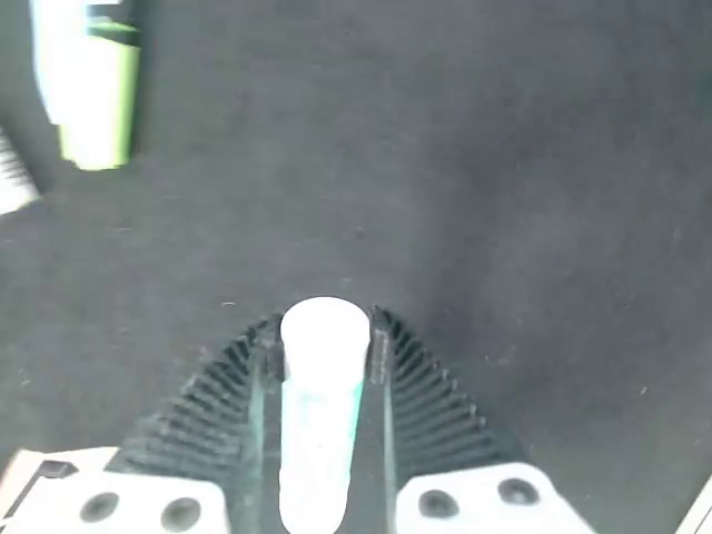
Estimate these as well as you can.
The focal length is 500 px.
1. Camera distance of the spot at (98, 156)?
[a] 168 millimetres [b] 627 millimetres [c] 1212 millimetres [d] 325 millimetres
[a]
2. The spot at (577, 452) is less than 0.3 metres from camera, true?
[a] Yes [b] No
[a]
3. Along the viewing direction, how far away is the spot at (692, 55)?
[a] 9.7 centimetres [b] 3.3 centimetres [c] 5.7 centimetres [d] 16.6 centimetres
[d]
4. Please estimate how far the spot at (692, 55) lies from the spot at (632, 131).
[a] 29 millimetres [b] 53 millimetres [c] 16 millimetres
[a]
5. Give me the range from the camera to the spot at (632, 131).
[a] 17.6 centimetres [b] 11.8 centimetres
[a]
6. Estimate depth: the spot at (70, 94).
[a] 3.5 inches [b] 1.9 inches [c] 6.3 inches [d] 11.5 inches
[c]
